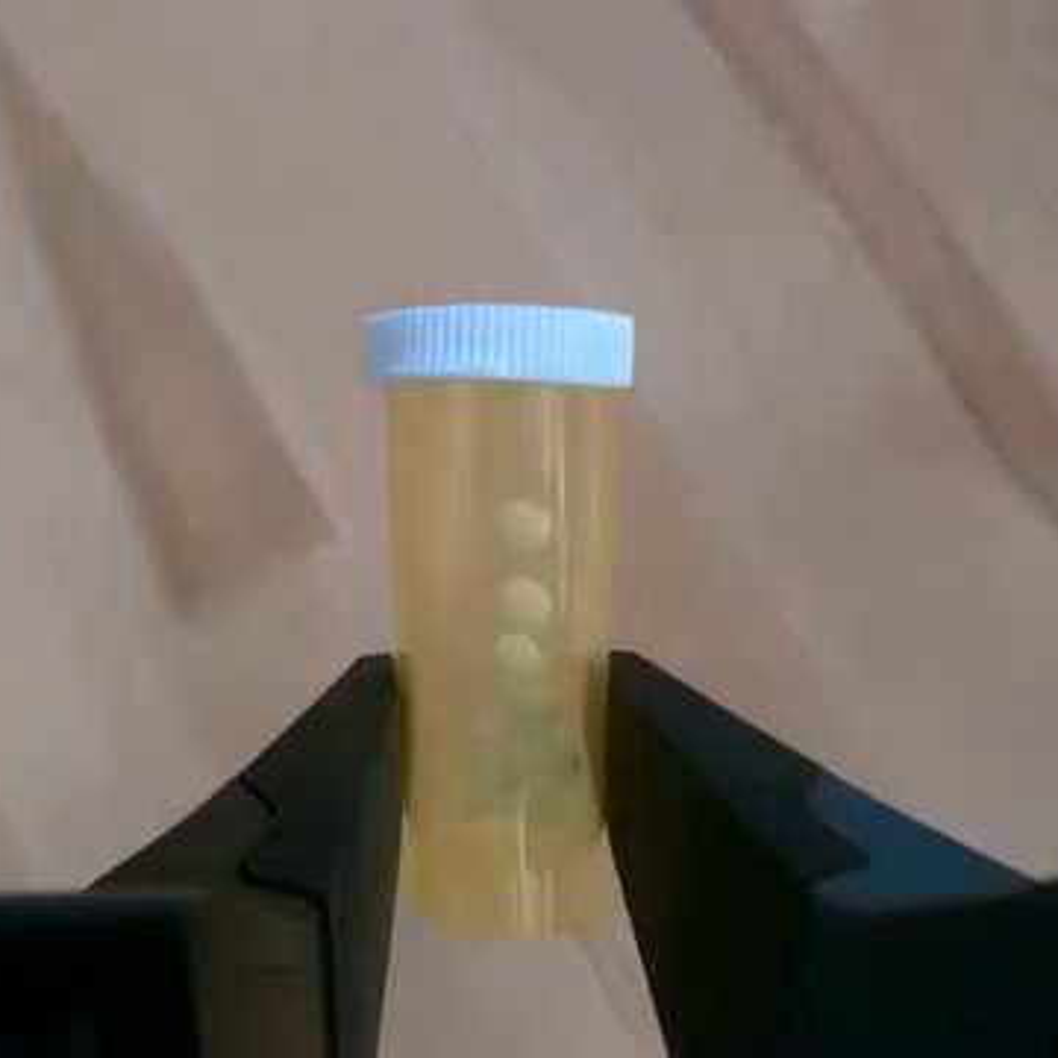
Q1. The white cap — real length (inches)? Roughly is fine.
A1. 1 inch or so.

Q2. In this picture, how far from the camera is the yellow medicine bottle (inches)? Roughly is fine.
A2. Depth: 4 inches.

